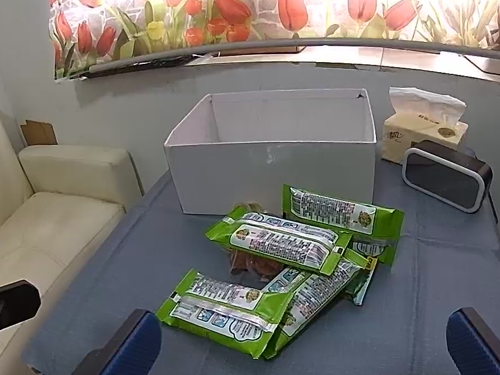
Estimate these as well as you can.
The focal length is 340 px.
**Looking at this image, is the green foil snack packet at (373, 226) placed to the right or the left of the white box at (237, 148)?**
right

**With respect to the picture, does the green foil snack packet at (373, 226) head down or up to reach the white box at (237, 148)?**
up

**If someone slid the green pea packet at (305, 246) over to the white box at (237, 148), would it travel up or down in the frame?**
up

